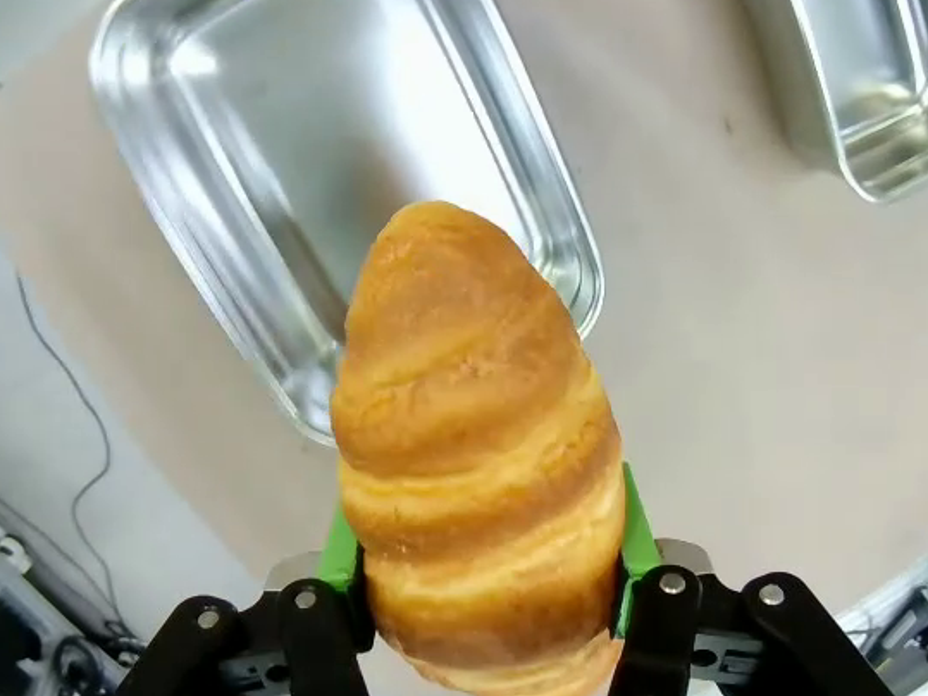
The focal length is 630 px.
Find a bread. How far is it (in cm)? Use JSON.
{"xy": [482, 483], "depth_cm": 10.3}
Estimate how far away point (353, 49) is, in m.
0.23
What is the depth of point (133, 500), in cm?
136.0
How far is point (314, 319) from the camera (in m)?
0.27
